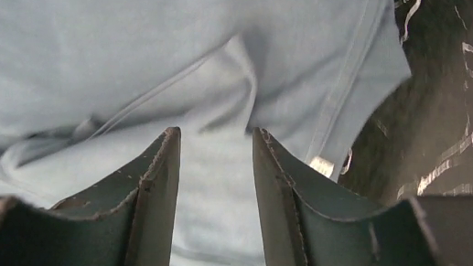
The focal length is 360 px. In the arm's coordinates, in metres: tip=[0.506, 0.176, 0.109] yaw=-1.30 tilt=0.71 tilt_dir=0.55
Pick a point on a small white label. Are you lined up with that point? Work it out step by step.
Small white label: at (322, 163)
Going straight down, the gripper lands at: (244, 96)
Error right in the image ≈ 0.050 m
Error up in the image ≈ -0.046 m
Image right, in the arm's axes = (cos(yaw), sin(yaw)) = (cos(-1.30), sin(-1.30)) = (0.267, -0.964)
Image up, in the arm's axes = (-sin(yaw), cos(yaw)) = (0.964, 0.267)
Move = error right × image right + error up × image up = 0.050 × (0.267, -0.964) + (-0.046) × (0.964, 0.267) = (-0.031, -0.060) m
Target = tip + move = (0.506, 0.176) + (-0.031, -0.060) = (0.475, 0.116) m
Length of the move = √((-0.031)² + (-0.060)²) = 0.068 m
Lined up (within 0.02 m)? 0.068 ≥ 0.02, so no
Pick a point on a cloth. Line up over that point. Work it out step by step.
Cloth: at (54, 79)
Going straight down, the gripper lands at: (244, 96)
Error right in the image ≈ -0.149 m
Error up in the image ≈ 0.003 m
Image right, in the arm's axes = (cos(yaw), sin(yaw)) = (cos(-1.30), sin(-1.30)) = (0.267, -0.964)
Image up, in the arm's axes = (-sin(yaw), cos(yaw)) = (0.964, 0.267)
Move = error right × image right + error up × image up = -0.149 × (0.267, -0.964) + 0.003 × (0.964, 0.267) = (-0.037, 0.144) m
Target = tip + move = (0.506, 0.176) + (-0.037, 0.144) = (0.469, 0.320) m
Length of the move = √((-0.037)² + 0.144²) = 0.149 m
Lined up already (within 0.02 m)? 0.149 ≥ 0.02, so no
